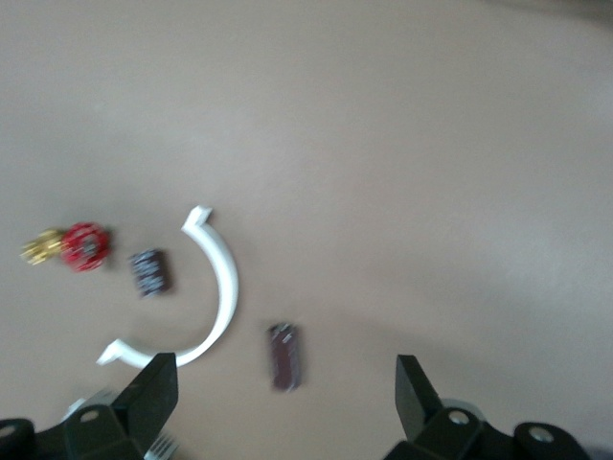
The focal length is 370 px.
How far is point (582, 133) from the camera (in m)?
0.350
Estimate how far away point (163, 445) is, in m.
0.404
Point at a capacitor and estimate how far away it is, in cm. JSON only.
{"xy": [284, 356], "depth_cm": 37.5}
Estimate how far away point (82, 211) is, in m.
0.411
